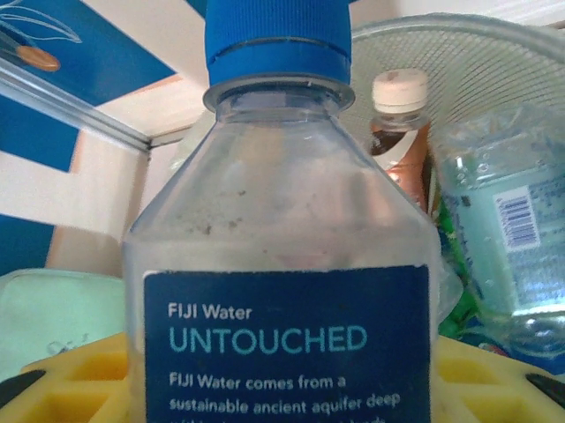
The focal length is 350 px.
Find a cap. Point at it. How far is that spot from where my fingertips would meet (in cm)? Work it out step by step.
Where the fingertips would meet: pixel (285, 335), depth ≈ 9.4 cm
Cap: pixel (256, 37), depth ≈ 7.2 cm
Ahead = object depth - fingertip depth = 7.2 - 9.4 = -2.2 cm
Right of the fingertips ≈ -0.6 cm
Down from the fingertips ≈ -7.0 cm
Distance = √(ahead² + right² + down²) = √((-2.2)² + (-0.6)² + (-7.0)²) = 7.4 cm
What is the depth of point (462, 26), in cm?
17.4
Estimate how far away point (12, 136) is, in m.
0.617
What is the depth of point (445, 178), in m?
0.187
